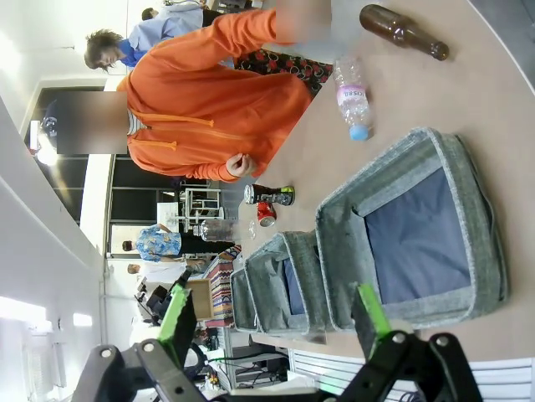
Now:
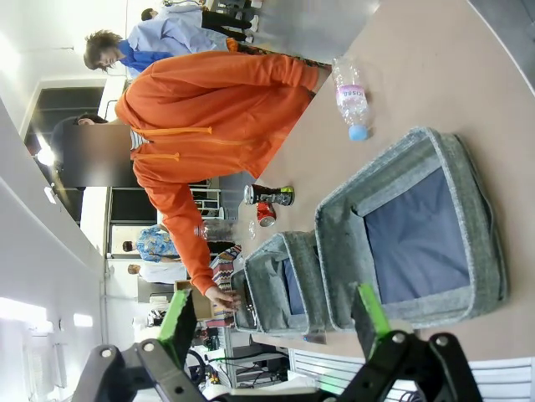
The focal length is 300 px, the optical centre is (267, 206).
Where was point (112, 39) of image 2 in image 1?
[113, 39]
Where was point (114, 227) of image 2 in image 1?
[113, 226]
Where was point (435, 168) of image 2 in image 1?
[435, 169]
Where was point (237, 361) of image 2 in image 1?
[237, 361]
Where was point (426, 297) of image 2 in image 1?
[427, 298]
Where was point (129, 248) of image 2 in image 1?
[129, 247]
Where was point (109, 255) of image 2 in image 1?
[108, 254]
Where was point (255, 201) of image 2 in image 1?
[255, 201]
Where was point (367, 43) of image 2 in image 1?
[368, 43]
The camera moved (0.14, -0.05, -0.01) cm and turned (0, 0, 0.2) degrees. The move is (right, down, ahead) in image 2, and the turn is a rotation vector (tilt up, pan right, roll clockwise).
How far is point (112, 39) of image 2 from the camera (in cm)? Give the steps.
Match in image 1: (113, 39)
Lens distortion: too large to triangulate
Depth ~ 156.6 cm
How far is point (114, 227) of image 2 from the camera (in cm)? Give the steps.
Match in image 1: (113, 226)
Lens distortion: too large to triangulate
Depth ~ 542.6 cm
